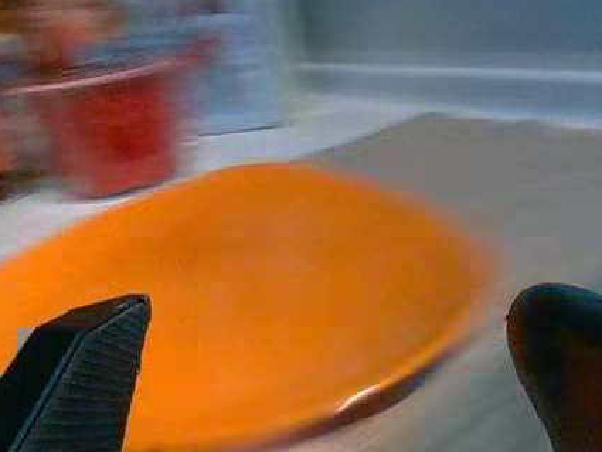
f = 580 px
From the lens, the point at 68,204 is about 41.7 centimetres away.
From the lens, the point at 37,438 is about 6.2 centimetres away.
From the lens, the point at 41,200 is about 43.2 centimetres away.
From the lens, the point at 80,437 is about 7.2 centimetres away.
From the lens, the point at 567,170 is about 34.9 centimetres away.
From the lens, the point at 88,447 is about 7.5 centimetres away.
